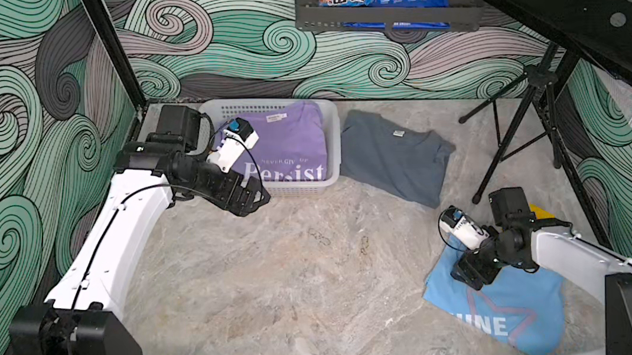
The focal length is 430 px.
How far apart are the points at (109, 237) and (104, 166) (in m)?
0.71
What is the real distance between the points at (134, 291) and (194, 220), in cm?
18.6
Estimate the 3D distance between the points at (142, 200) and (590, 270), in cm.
55.5
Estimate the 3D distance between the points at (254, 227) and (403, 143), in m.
0.43
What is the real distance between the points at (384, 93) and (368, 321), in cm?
65.1
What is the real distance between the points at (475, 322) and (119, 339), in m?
0.66
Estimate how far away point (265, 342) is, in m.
0.82
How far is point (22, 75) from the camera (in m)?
0.80
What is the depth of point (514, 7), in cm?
79.7
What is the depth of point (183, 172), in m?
0.59
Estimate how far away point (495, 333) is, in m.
0.82
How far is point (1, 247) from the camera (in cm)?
74.4
